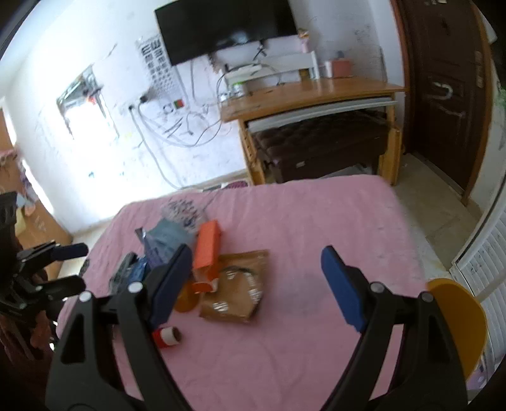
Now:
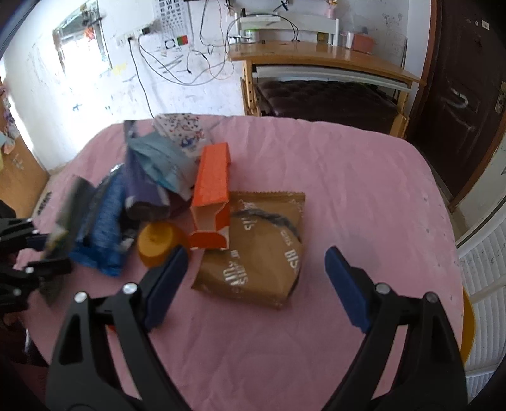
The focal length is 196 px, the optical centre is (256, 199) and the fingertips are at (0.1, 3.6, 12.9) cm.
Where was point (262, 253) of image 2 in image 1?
[237, 292]
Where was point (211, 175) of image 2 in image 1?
[204, 247]
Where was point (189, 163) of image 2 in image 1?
[191, 238]
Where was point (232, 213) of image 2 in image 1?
[220, 269]
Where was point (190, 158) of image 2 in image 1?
[192, 234]
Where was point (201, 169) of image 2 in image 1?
[198, 243]
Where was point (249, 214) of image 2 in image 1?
[231, 269]
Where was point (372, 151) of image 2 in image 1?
[331, 199]
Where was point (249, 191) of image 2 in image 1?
[231, 253]
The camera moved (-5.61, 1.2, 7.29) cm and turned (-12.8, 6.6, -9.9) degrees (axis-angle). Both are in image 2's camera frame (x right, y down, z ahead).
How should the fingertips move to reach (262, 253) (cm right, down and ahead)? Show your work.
Same point in image 1: (237, 292)
Lens distortion: too large to triangulate
Depth by eye: about 11.3 cm
Right of the camera = (x - centre x) * depth / focal length = (262 - 256) * 11.3 / 196 = 0.3 cm
Down from the camera = (y - centre y) * depth / focal length = (253 - 199) * 11.3 / 196 = 3.1 cm
Offset = (right, down, depth) - fingertips = (0.3, 3.1, 11.3) - (0.1, 3.6, 12.9) = (0.2, -0.5, -1.6) cm
Between the fingers? yes
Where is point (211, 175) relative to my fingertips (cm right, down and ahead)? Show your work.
Same point in image 1: (204, 247)
Lens distortion: too large to triangulate
Depth by eye: about 13.7 cm
Right of the camera: about -3.3 cm
Down from the camera: about -1.7 cm
Offset = (right, down, depth) - fingertips = (-3.3, -1.7, 13.7) - (0.1, 3.6, 12.9) = (-3.4, -5.3, 0.8) cm
Between the fingers? no
